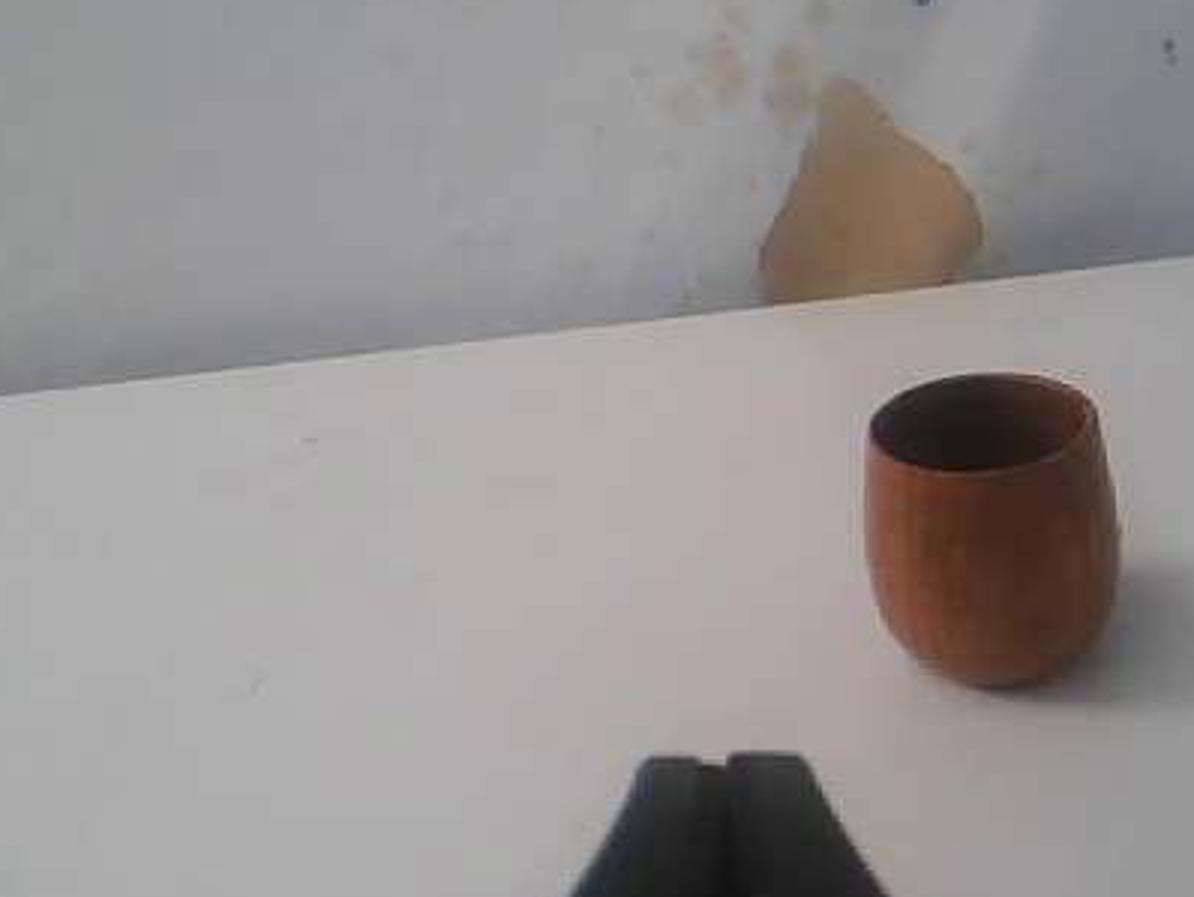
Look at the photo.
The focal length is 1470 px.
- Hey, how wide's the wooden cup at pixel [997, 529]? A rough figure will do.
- 7 centimeters
